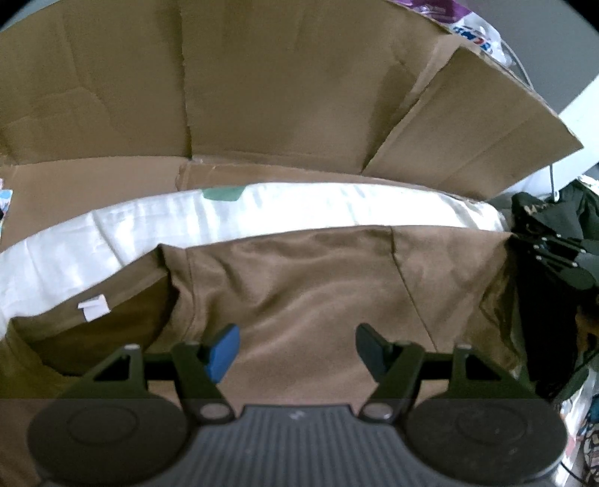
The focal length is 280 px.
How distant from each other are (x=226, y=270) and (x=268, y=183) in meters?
0.11

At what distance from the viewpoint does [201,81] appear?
0.20 metres

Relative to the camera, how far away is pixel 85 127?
0.22 meters

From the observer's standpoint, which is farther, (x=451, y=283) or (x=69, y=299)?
(x=451, y=283)

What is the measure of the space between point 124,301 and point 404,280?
268mm

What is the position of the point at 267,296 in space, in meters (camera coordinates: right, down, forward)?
(-0.028, 0.029, 0.239)

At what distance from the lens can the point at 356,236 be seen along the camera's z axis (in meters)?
0.28

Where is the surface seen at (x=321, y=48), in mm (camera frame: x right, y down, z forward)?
(18, -176, 174)

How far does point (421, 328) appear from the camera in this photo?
26.0cm

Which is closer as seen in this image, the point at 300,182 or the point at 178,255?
the point at 178,255

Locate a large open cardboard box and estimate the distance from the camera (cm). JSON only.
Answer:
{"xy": [262, 93], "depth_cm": 22.5}

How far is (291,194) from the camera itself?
0.930 feet

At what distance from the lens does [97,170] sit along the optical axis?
0.848ft

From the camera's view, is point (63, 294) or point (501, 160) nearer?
point (63, 294)

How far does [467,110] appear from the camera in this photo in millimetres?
215

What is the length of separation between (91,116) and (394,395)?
0.36 meters

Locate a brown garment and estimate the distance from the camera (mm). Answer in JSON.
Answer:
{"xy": [306, 284], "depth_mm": 252}

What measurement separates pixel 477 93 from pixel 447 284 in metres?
0.21

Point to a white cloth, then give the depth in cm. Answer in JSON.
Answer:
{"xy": [231, 213], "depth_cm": 25.6}

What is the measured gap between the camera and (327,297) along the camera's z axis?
9.96 inches
